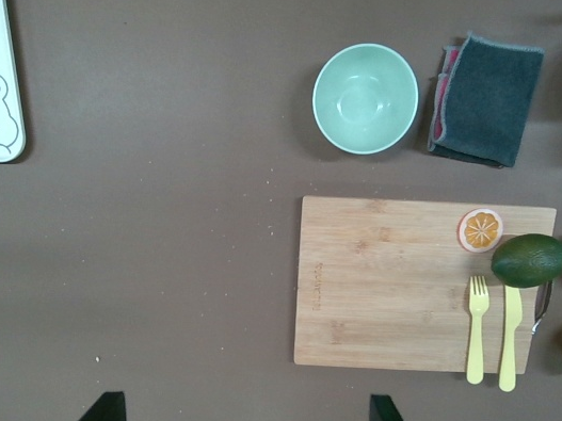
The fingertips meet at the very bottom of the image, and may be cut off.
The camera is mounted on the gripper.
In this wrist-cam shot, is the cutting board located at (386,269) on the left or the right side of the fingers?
right

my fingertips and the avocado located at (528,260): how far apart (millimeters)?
about 448 millimeters

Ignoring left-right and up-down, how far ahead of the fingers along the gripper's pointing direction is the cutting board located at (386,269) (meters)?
about 0.387 meters

